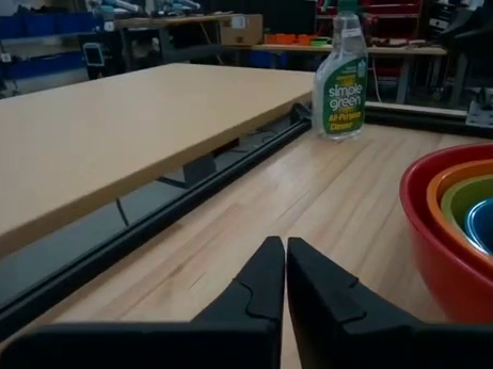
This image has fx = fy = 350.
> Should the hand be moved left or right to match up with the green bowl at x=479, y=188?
Right.
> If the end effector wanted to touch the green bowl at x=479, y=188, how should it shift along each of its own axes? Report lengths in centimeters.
18.6 cm to the right, then 4.4 cm down, then 19.7 cm forward.
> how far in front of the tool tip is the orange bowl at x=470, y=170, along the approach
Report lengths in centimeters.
Around 20.6 cm.
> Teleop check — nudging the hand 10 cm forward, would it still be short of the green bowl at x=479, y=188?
Yes.
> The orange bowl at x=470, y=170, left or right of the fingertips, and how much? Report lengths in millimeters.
180 mm to the right.
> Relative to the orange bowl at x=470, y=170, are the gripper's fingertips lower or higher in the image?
Lower.
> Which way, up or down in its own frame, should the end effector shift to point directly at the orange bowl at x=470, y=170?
Down.
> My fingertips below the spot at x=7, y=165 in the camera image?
Yes.
